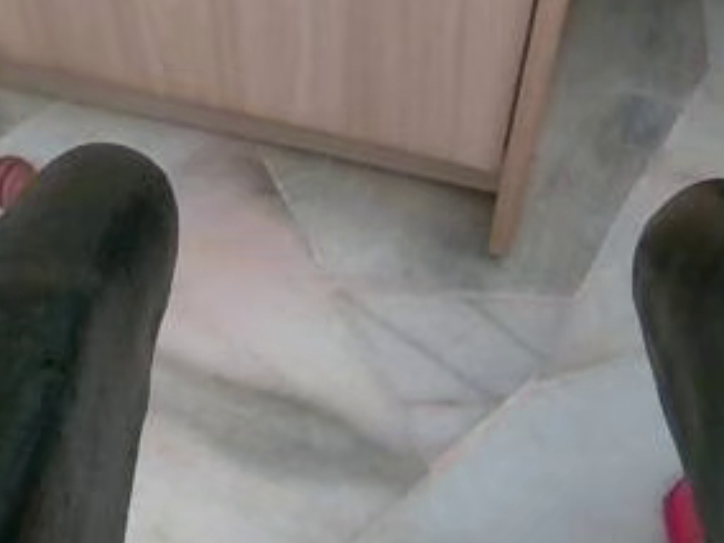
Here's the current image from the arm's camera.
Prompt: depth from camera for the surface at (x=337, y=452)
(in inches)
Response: 26.9 inches

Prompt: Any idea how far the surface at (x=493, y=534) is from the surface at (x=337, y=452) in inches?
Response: 4.3 inches

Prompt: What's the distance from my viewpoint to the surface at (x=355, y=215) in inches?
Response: 31.5 inches

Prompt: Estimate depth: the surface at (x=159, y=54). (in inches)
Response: 27.9 inches

